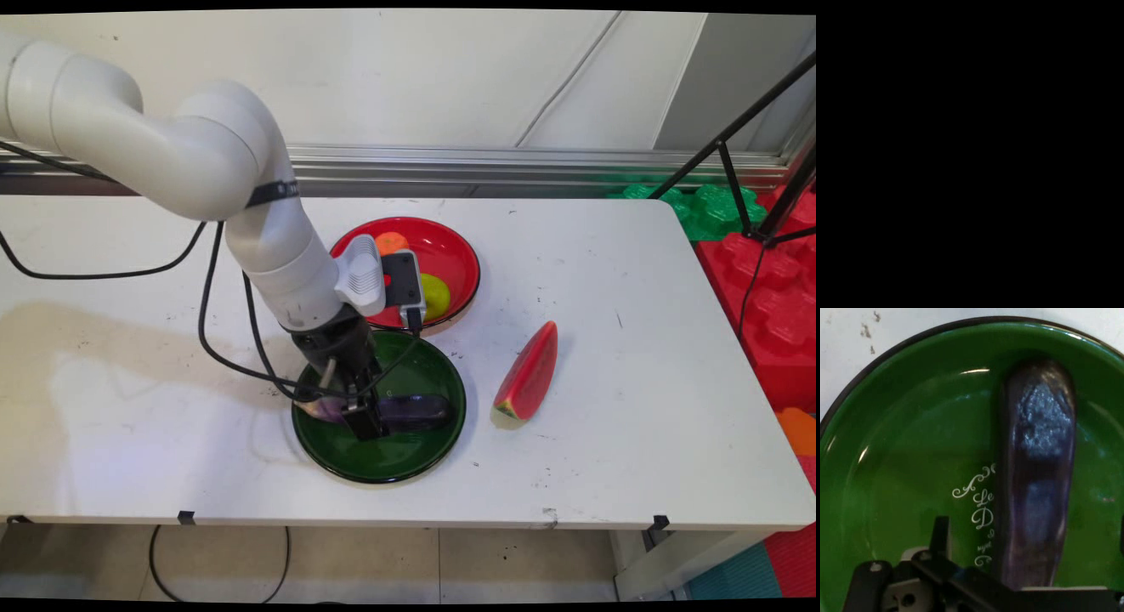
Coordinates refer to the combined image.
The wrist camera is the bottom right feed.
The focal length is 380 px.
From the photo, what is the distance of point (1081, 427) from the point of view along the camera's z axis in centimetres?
24.2

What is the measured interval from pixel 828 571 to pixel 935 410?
112 mm

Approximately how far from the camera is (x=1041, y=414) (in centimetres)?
20.9

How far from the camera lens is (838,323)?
0.779 feet

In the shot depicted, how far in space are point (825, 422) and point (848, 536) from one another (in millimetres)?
71

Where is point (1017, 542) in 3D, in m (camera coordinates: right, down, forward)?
(0.025, 0.044, 0.207)

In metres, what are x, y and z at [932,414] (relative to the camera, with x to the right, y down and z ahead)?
(-0.024, -0.028, 0.236)

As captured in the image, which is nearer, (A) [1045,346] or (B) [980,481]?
(A) [1045,346]

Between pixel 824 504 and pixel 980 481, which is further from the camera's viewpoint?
pixel 980 481

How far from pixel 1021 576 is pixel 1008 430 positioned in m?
0.079

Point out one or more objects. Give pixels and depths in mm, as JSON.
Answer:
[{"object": "green plate", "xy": [856, 467], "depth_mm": 230}, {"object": "eggplant", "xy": [1038, 473], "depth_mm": 207}]

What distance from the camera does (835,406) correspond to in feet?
0.661

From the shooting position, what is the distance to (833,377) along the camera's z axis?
23.7cm

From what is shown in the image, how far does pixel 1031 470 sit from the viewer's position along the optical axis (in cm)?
20.8

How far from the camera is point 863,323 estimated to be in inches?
9.38

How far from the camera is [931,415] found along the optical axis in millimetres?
236

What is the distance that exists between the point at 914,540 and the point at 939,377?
10.1cm
